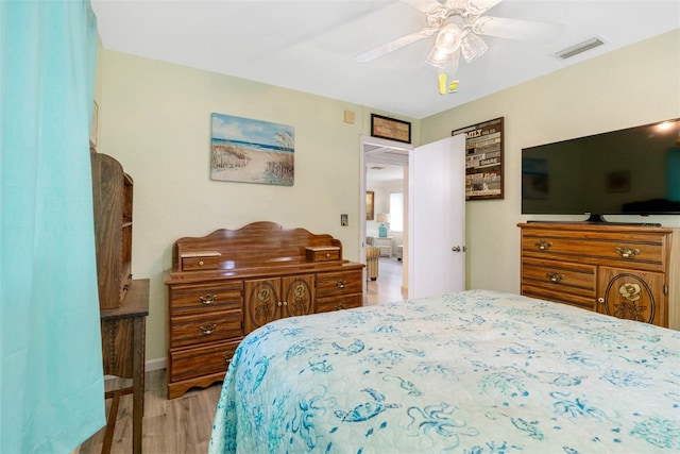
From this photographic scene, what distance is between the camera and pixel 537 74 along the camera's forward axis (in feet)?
9.07

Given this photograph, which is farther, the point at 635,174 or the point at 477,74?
the point at 477,74

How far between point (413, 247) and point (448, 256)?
0.56 meters

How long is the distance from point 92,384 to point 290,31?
223 centimetres

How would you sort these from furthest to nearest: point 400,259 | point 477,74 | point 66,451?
point 400,259
point 477,74
point 66,451

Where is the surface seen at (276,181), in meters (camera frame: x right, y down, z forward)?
(-0.61, -0.44, 3.00)

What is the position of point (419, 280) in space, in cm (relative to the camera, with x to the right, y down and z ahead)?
(93, 63, 368)

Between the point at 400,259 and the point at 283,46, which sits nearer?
the point at 283,46

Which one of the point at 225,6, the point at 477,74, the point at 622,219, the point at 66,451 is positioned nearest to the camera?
the point at 66,451

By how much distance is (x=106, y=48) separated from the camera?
7.67ft

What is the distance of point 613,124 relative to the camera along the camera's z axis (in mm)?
2361

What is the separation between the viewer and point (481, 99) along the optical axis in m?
3.26

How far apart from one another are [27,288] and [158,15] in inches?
80.3

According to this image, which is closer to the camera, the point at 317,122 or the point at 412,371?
the point at 412,371

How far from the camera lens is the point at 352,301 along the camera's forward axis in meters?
2.86

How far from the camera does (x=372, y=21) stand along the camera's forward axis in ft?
6.67

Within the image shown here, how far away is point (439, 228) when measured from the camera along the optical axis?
3.45m

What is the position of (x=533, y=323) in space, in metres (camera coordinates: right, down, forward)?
(0.82, 0.41, 1.31)

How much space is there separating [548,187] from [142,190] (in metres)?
3.27

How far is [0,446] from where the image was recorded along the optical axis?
0.58 meters

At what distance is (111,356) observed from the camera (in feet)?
4.62

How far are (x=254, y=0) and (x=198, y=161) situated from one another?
4.42 feet

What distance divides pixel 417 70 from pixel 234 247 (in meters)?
2.21
